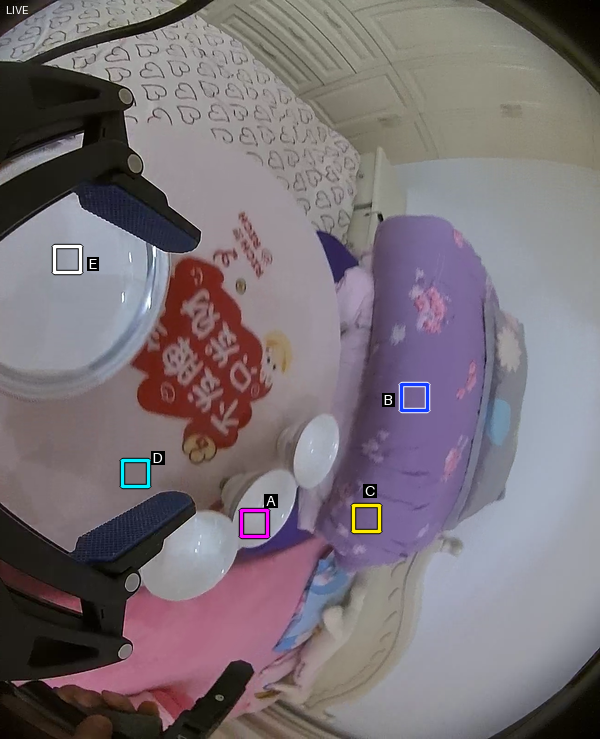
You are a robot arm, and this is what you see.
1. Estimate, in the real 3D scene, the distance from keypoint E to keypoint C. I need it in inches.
Around 28.4in.
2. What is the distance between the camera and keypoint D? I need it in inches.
Roughly 11.8in.
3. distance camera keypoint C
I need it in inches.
About 23.4in.
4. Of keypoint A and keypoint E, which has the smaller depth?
Keypoint E is nearer.
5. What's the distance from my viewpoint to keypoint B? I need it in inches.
Roughly 23.5in.
